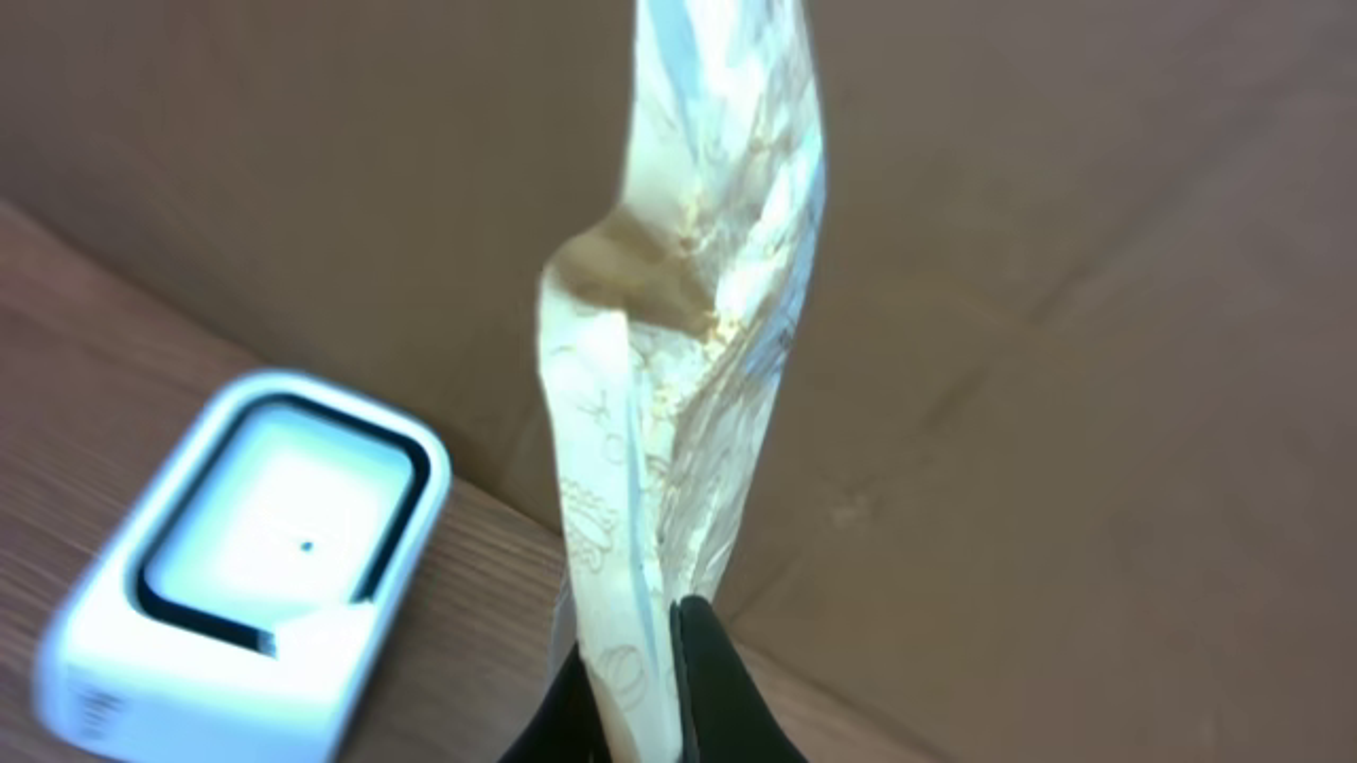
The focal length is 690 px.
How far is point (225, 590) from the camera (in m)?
0.220
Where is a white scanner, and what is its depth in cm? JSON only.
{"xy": [215, 639], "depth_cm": 21.3}
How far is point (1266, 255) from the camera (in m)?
0.200
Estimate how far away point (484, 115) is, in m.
0.255
